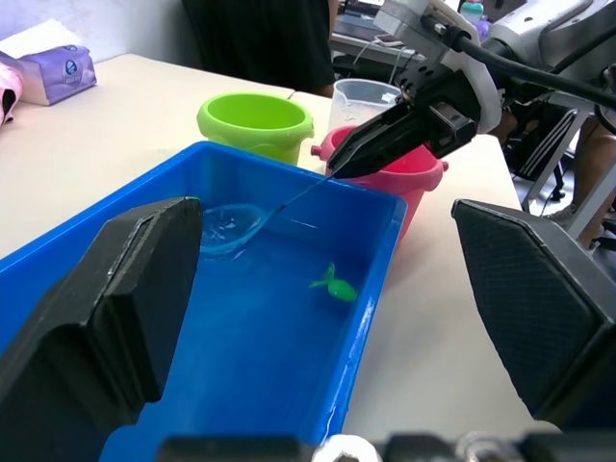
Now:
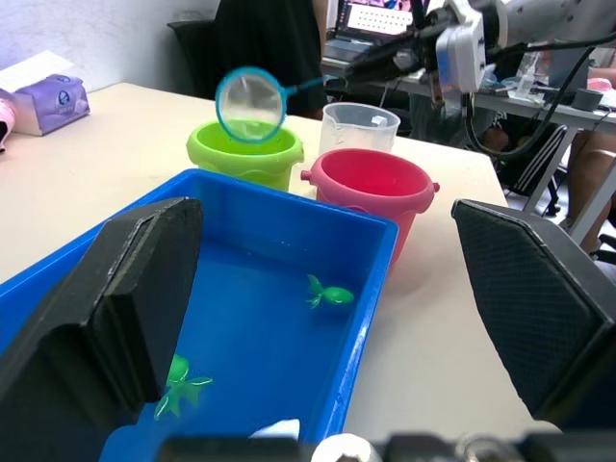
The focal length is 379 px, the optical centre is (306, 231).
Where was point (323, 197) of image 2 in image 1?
[333, 173]
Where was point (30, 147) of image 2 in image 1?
[38, 117]
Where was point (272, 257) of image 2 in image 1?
[281, 231]
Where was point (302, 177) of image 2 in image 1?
[312, 152]
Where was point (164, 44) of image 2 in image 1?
[171, 15]
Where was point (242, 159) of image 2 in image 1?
[253, 132]
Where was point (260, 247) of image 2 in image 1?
[269, 221]
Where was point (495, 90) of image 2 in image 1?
hidden
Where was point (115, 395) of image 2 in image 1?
on the gripper
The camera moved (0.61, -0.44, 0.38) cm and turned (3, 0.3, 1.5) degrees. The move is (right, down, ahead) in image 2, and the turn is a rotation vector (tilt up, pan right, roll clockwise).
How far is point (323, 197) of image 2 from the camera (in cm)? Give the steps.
Match in image 1: (333, 173)
Lens distortion: small
With the camera's turn undone = (333, 173) rotated by (-3, -0.3, -1.5) degrees = (330, 193)
Parallax in x = 330 - 323 = 7 px, too small to triangulate
Estimated depth ≈ 32.3 cm
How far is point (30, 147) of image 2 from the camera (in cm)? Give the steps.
Match in image 1: (38, 117)
Lens distortion: small
With the camera's turn undone = (38, 117) rotated by (-3, -0.3, -1.5) degrees = (36, 145)
Parallax in x = 36 - 30 = 6 px, too small to triangulate
Estimated depth ≈ 51.0 cm
